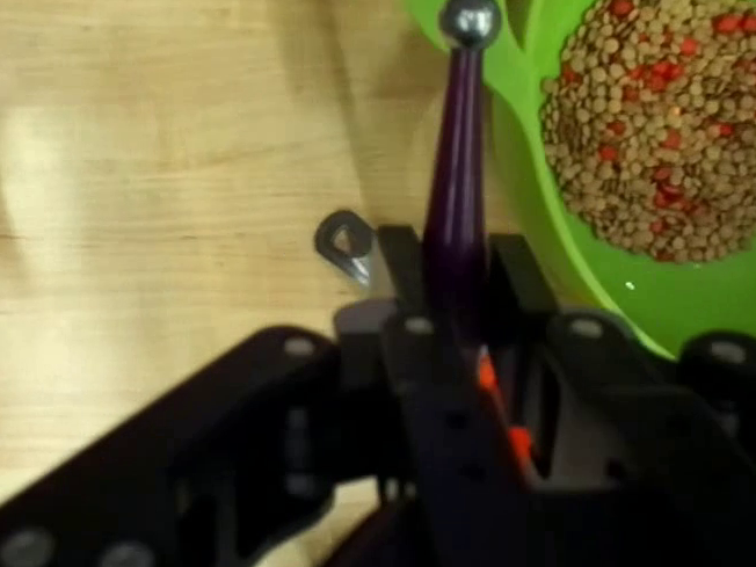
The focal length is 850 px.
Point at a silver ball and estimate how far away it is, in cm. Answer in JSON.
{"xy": [471, 11], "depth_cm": 16.0}
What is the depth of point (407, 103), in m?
0.324
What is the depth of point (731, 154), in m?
0.333
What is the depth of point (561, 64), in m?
0.321
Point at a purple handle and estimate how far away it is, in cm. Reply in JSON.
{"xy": [456, 262], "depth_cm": 16.0}
